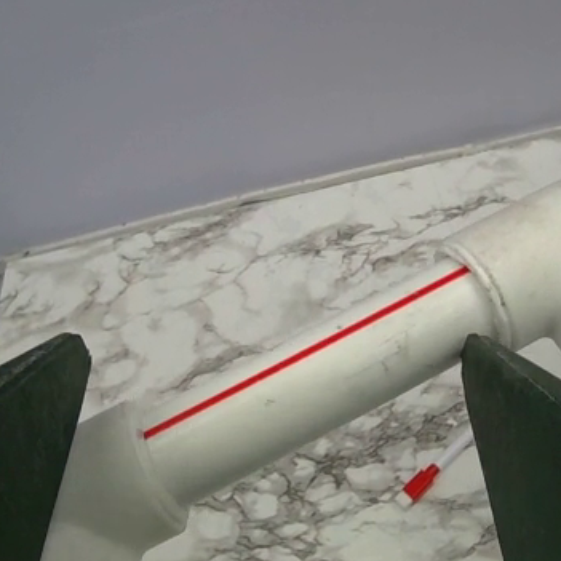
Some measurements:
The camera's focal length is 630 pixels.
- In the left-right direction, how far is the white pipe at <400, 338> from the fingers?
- Right 2.9 cm.
